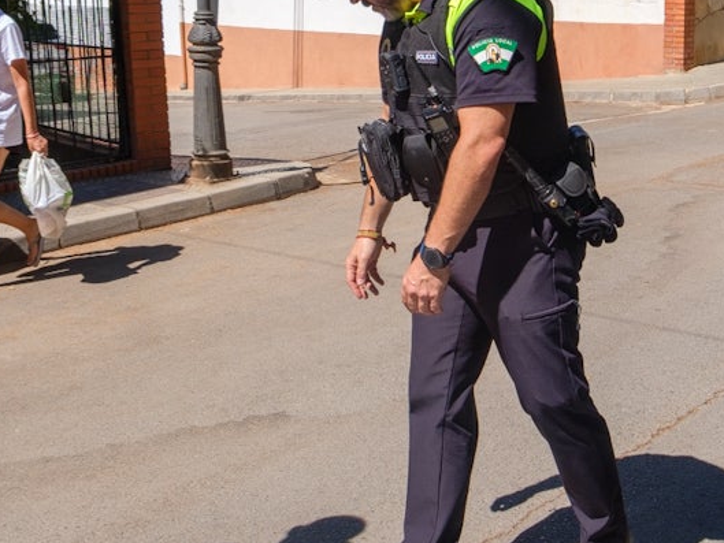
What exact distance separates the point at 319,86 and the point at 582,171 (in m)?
18.2

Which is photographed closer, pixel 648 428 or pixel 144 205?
pixel 648 428

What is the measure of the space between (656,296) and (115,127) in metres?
5.51

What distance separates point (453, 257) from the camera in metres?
3.08

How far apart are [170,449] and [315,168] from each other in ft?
20.6

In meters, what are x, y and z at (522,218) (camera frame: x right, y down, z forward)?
(0.40, -0.13, 3.06)

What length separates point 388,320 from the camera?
5.98 m

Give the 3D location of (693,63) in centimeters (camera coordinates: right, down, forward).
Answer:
(429, -269, 1562)

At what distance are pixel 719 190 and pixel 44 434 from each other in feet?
17.5

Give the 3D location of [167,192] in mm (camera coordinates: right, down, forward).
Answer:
(-1386, -577, 9039)

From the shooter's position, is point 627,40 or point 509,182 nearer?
point 509,182

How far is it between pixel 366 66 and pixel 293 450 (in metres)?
16.1

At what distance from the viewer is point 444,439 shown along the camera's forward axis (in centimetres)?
323

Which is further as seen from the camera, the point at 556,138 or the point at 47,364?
the point at 47,364

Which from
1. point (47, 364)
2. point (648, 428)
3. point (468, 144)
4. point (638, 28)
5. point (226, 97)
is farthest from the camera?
point (226, 97)

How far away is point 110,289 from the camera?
22.9 feet

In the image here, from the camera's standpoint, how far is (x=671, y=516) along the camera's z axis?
3.73m

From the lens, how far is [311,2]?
830 inches

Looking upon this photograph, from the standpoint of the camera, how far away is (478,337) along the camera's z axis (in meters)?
3.18

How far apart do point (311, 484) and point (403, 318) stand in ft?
6.47

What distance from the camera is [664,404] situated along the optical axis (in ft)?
15.1

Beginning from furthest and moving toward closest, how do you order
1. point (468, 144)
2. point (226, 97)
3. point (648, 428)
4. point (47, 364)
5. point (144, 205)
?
point (226, 97), point (144, 205), point (47, 364), point (648, 428), point (468, 144)

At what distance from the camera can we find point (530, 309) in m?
3.04
